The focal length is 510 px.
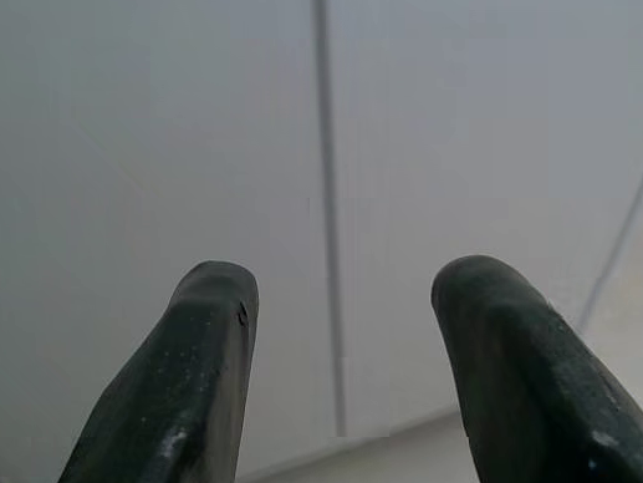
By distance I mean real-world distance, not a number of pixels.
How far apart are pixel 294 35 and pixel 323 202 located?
0.495ft

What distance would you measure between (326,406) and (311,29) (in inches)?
18.93

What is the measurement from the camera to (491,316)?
7.6 centimetres

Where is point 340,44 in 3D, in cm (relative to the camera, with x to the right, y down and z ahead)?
(1.4, -14.9, 38.7)

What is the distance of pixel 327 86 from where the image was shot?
0.40 metres

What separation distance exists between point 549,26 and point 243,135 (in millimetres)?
281

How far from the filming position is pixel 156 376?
6.0 centimetres

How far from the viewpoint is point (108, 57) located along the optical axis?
0.34 m

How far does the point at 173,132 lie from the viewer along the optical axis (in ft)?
1.25

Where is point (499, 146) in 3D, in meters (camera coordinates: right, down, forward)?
(0.175, -0.093, 0.503)

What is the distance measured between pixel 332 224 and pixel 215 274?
402 millimetres

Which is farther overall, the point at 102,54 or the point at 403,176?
the point at 403,176

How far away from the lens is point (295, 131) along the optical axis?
1.367ft

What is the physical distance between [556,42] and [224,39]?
0.30 meters

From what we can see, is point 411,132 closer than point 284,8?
No

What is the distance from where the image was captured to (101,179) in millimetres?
381

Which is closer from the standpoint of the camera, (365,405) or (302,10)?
(302,10)

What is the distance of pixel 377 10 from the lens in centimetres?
38.2

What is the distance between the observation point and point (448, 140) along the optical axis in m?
0.48

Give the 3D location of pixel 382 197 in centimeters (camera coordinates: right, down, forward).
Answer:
(5.8, -4.2, 48.8)

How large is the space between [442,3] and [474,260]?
35.6 cm

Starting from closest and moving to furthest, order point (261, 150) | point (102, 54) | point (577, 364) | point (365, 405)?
point (577, 364), point (102, 54), point (261, 150), point (365, 405)

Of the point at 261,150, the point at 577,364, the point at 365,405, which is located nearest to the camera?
the point at 577,364
